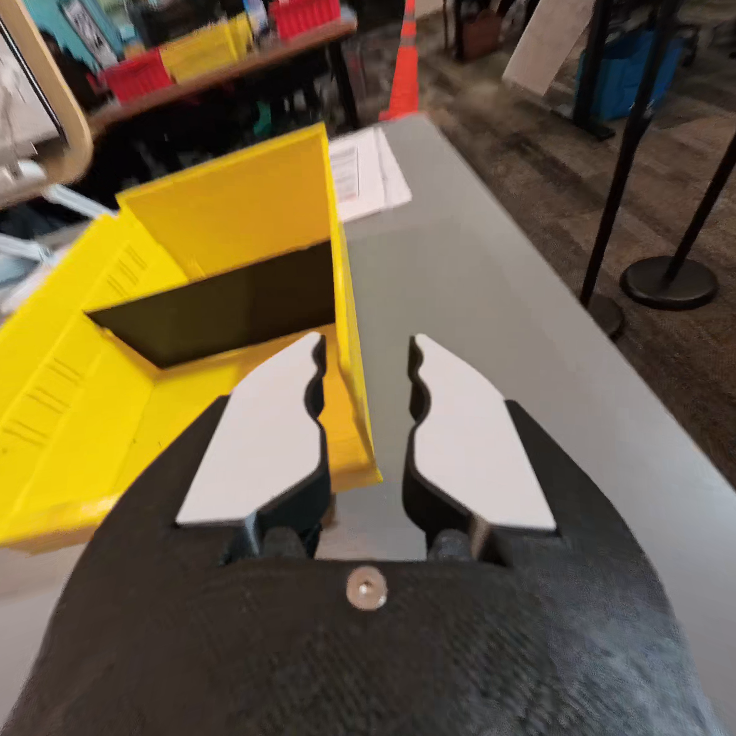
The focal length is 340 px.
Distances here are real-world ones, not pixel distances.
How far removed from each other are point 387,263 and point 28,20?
0.401 meters

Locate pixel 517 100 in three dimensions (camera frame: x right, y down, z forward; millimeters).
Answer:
(1099, -1991, 2402)

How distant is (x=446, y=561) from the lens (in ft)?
0.184

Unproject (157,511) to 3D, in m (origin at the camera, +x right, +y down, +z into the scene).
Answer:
(-0.041, 0.027, 0.066)

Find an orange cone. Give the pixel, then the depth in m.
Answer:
(405, 57), 2.302 m

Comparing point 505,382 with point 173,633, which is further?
point 505,382

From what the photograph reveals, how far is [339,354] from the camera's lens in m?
0.135

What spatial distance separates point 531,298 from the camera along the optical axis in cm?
25.2

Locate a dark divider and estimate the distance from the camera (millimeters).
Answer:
[229, 308], 259 millimeters

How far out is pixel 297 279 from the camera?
9.64 inches

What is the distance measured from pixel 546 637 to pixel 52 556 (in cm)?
29.7

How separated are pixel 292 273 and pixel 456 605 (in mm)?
228

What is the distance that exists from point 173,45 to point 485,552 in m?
1.943

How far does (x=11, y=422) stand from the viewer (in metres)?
0.190

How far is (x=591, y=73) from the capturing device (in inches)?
67.81

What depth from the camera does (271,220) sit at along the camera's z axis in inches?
13.44

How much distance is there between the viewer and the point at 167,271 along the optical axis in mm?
346

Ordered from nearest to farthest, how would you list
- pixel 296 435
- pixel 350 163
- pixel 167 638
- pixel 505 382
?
pixel 167 638 < pixel 296 435 < pixel 505 382 < pixel 350 163

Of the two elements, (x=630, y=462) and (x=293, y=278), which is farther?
(x=293, y=278)
